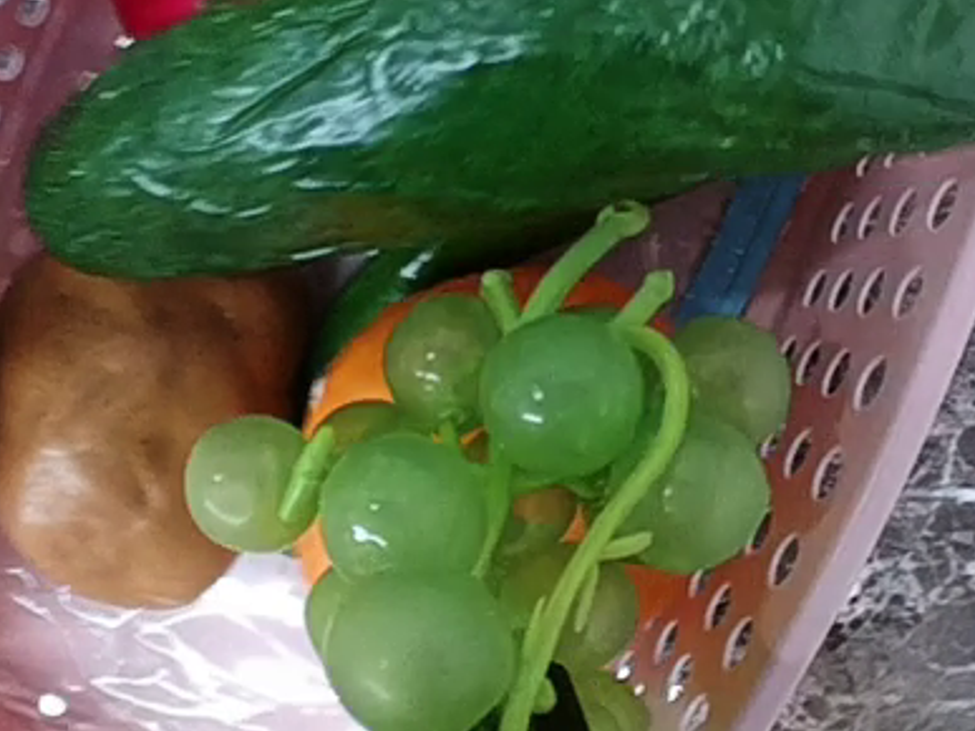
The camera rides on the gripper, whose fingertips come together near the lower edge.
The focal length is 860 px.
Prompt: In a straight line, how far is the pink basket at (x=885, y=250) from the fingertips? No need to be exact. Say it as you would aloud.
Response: Ninety-seven millimetres.

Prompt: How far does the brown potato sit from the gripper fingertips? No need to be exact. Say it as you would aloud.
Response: Eighty-nine millimetres.

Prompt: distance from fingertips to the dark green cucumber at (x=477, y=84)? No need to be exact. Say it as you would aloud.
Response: Seventy-one millimetres.

